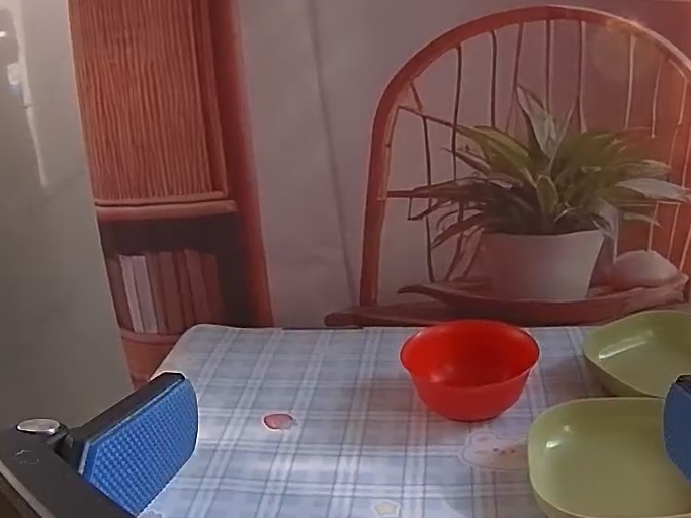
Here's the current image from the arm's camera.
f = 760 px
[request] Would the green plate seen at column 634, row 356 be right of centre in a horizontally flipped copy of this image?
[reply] no
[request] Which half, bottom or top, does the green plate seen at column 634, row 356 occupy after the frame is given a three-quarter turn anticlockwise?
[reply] bottom
